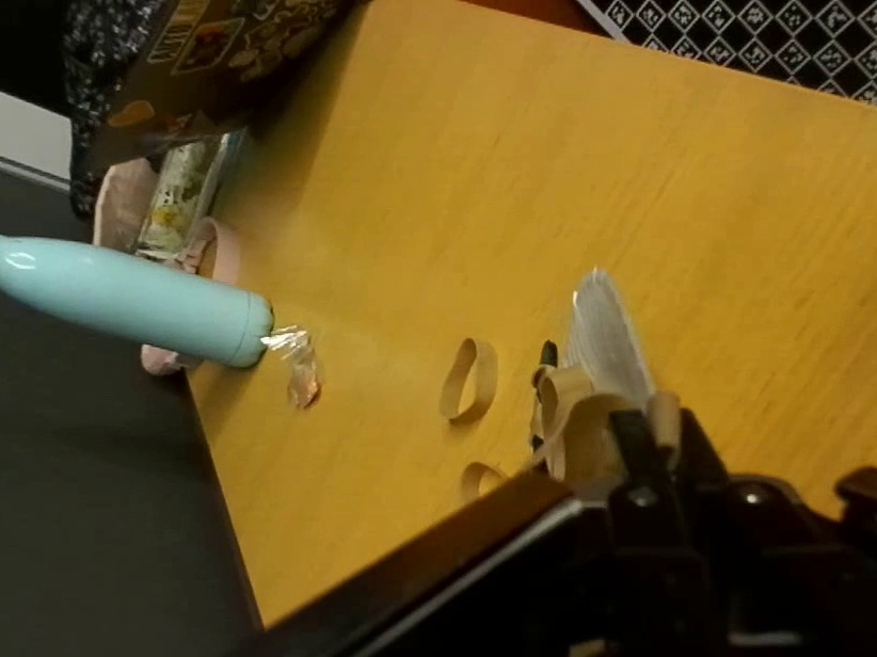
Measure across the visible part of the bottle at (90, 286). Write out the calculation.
Real size ≈ 6.3 cm
Endpoints: (79, 324), (102, 248)
Size in pixels = √((102 − 79)² + (324 − 248)²) = 79 px
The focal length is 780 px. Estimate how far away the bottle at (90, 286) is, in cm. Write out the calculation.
Depth = focal length × real size / size in pixels = 780 × 6.3 / 79 = 62.2 cm
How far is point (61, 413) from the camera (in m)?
0.74
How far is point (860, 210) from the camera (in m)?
0.28
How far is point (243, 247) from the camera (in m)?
0.82
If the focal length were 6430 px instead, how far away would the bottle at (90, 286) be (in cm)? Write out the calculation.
Depth = focal length × real size / size in pixels = 6430 × 6.3 / 79 = 512.8 cm
